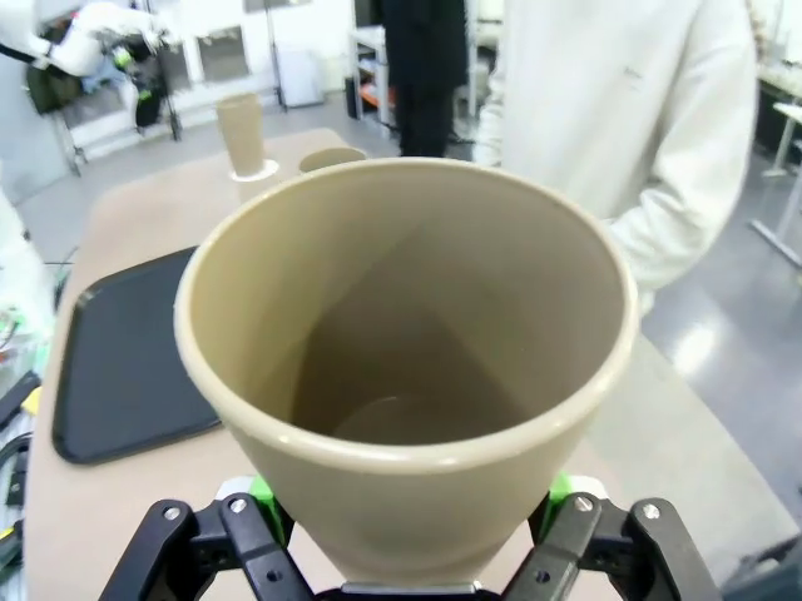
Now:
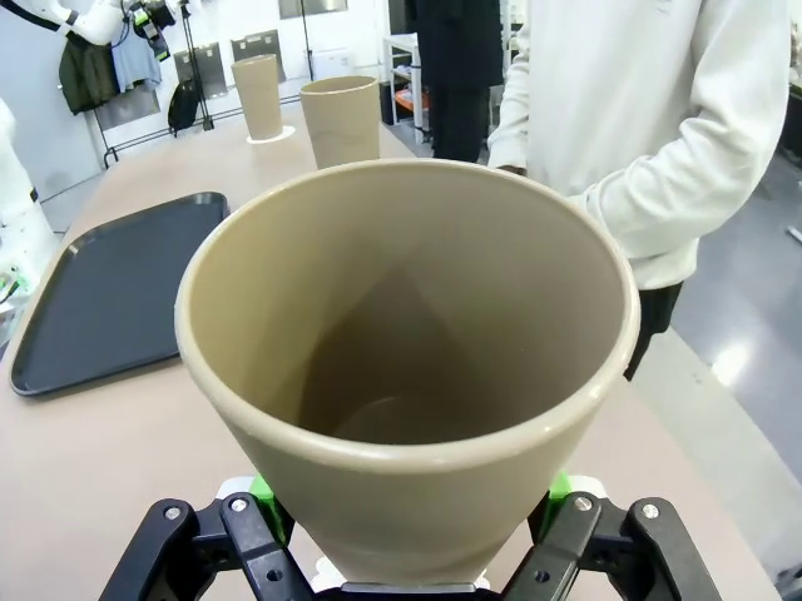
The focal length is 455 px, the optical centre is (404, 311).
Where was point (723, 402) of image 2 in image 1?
[686, 399]
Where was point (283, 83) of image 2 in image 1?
[248, 77]
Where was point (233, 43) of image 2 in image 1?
[198, 39]
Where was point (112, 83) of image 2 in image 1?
[78, 84]
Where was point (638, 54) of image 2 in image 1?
[608, 127]
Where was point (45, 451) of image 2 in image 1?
[105, 515]
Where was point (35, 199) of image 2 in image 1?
[28, 239]
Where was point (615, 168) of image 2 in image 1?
hidden
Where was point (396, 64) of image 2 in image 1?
[361, 59]
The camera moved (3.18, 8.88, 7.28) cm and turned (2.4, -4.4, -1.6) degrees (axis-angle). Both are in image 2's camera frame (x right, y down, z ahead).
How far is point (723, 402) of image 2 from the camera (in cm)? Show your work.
Match in image 1: (686, 399)
Lens distortion: too large to triangulate
Estimated depth ≈ 127.9 cm
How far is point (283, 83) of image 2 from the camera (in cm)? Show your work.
Match in image 1: (248, 77)
Lens distortion: too large to triangulate
Estimated depth ≈ 370.7 cm
